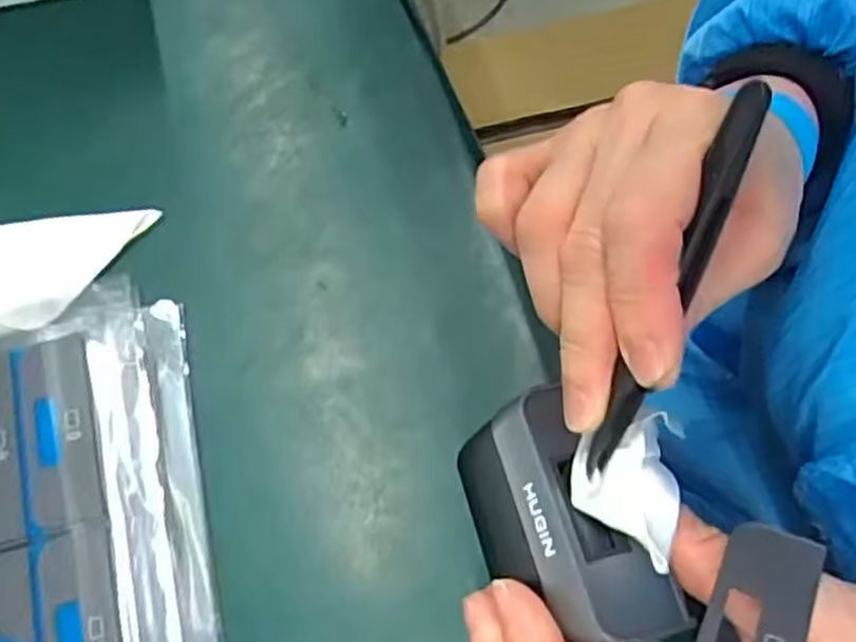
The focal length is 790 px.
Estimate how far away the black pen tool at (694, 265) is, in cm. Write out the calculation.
Edges: (762, 79), (594, 473)
Physical span parallel to the image plane ~ 10.7 cm
Span in pixels = sqrt((762 - 594)**2 + (473 - 79)**2) = 428 px
Depth = focal length * physical span / span in pixels = 790 * 10.7 / 428 = 19.8 cm
